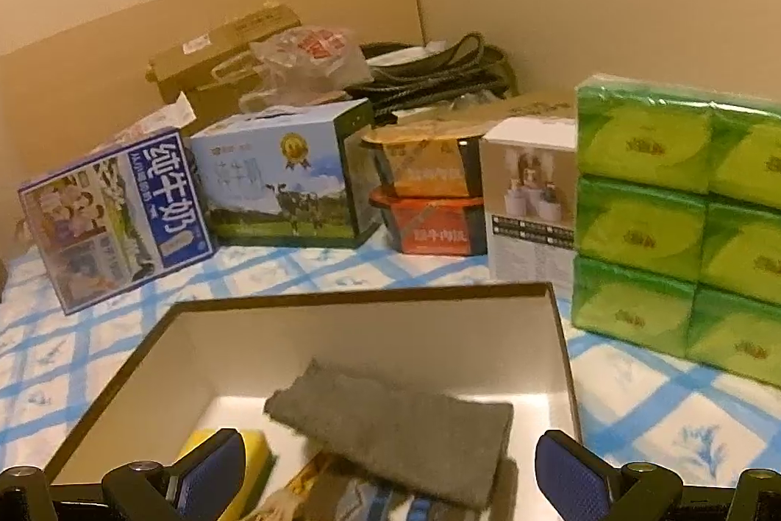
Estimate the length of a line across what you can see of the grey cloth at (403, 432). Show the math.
True size ≈ 17.6 cm
Edges: (271, 397), (499, 458)
Apparent size = √((499 - 271)² + (458 - 397)²) = 236 px
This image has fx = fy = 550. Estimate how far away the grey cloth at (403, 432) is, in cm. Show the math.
Distance = focal length · true size / apparent size = 550 · 17.6 / 236 = 41.0 cm
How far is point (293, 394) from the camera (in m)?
0.405
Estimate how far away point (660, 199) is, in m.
0.447
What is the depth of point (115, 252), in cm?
80.0
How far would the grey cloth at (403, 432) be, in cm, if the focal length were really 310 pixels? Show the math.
Distance = focal length · true size / apparent size = 310 · 17.6 / 236 = 23.1 cm
